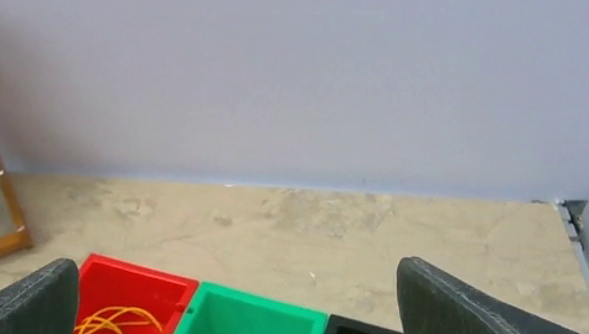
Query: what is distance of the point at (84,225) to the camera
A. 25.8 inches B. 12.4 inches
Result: A.
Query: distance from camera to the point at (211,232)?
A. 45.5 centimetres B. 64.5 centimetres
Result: B.
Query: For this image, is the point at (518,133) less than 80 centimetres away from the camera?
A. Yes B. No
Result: A.
